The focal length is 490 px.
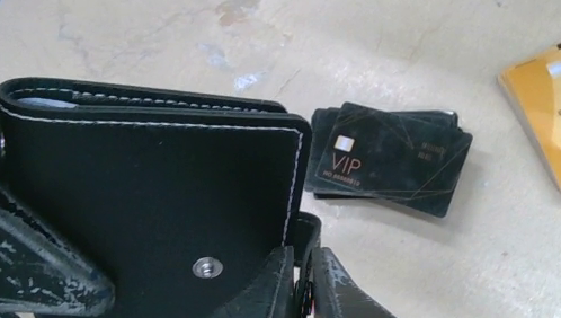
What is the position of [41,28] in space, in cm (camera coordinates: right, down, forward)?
(-23.5, -12.8, 49.9)

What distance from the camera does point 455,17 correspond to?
1.105ft

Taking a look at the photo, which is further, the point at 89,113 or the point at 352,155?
the point at 352,155

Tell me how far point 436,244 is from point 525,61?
0.403ft

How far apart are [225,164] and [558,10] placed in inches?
11.17

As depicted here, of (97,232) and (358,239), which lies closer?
(97,232)

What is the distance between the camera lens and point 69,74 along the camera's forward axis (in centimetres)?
46.4

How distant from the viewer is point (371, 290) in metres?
0.305

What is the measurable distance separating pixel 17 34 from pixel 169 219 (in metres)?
0.462

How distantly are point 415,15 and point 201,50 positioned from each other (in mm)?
175

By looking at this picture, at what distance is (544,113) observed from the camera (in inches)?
10.75

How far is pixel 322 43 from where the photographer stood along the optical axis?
37.1 centimetres

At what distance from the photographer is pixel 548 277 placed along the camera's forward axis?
268mm

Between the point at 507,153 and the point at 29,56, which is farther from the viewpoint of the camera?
the point at 29,56

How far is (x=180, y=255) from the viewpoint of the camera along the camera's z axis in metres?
0.144

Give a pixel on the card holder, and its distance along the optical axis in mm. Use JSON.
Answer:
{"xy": [151, 192], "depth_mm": 133}

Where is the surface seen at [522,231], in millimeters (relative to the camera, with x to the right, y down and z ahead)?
(144, 43, 281)

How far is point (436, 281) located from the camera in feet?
0.955
